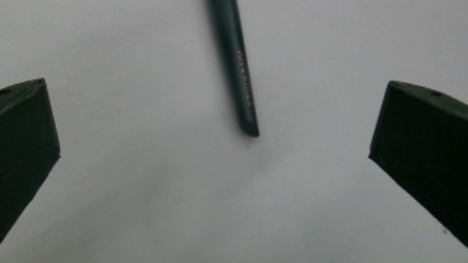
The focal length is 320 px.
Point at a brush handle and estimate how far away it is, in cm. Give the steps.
Location: (236, 60)
Edge pixels: (218, 42), (242, 36)
Apparent span = sqrt((242 - 218)^2 + (42 - 36)^2) = 25 px
True span ≈ 1.4 cm
Depth = focal length * true span / apparent span = 320 * 1.4 / 25 = 17.9 cm
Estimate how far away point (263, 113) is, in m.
0.172
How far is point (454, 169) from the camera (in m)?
0.068
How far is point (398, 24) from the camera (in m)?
0.215
